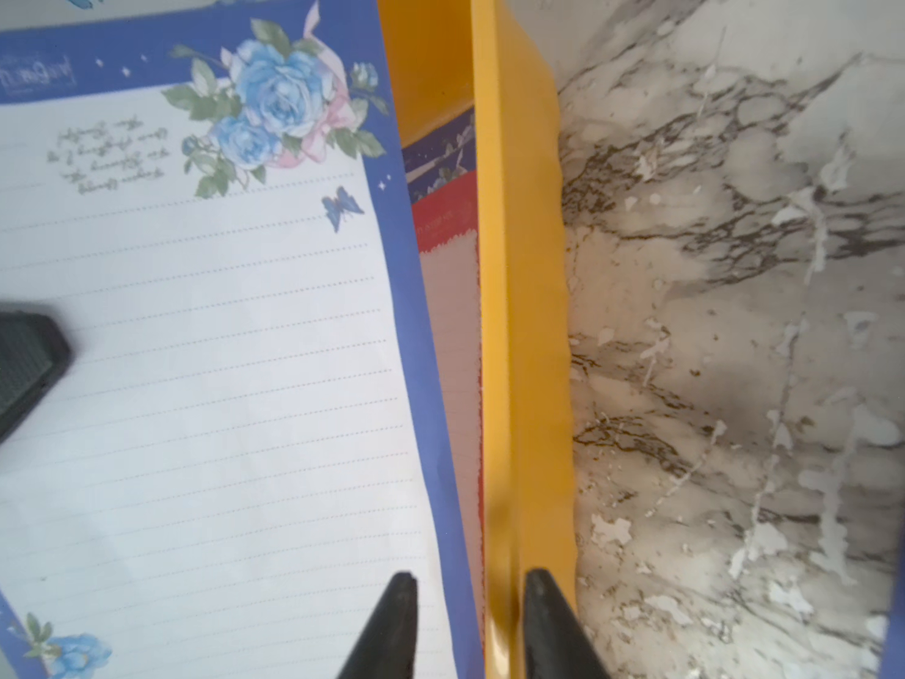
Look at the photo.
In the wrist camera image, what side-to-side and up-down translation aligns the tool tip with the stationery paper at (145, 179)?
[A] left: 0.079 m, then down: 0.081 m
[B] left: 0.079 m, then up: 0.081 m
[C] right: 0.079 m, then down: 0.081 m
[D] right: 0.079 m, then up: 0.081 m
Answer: [B] left: 0.079 m, then up: 0.081 m
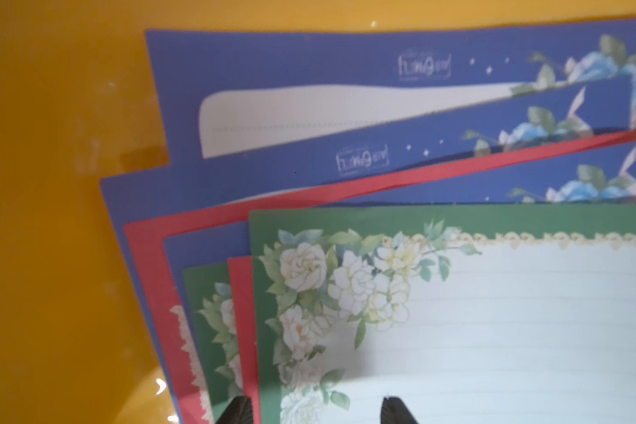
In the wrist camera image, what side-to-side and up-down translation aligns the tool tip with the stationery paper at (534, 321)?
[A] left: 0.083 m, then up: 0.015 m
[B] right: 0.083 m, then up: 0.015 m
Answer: [B] right: 0.083 m, then up: 0.015 m
